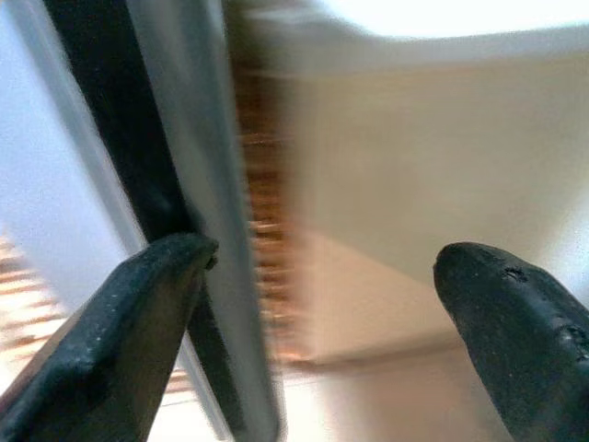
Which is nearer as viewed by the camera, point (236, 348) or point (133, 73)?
point (133, 73)

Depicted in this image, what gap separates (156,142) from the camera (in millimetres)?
86

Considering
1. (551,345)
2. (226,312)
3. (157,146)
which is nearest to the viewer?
(551,345)

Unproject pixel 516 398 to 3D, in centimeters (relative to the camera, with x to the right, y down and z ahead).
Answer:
(4.2, 3.4, 7.0)

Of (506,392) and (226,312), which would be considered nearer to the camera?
(506,392)

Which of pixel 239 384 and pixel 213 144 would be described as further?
pixel 239 384

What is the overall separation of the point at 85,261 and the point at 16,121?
42 mm

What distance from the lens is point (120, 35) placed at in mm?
72

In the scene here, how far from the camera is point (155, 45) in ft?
0.244

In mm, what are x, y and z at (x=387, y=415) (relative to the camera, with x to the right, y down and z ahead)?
(209, 447, 836)

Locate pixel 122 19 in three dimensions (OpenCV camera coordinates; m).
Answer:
(-0.033, -0.038, 0.071)

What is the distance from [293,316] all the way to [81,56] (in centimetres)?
70.9

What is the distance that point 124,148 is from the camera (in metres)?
0.086

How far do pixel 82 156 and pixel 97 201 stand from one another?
0.014 meters

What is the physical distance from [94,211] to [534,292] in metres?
0.102

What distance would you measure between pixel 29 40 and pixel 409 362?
933mm

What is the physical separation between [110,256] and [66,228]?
0.53 inches

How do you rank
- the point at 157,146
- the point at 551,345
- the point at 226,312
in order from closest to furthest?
the point at 551,345 < the point at 157,146 < the point at 226,312

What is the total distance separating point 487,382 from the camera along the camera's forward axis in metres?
0.082

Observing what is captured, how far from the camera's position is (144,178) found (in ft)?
0.296

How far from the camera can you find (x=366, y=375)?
0.867 m

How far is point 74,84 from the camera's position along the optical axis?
77mm

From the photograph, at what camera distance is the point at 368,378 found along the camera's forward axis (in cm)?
86.4
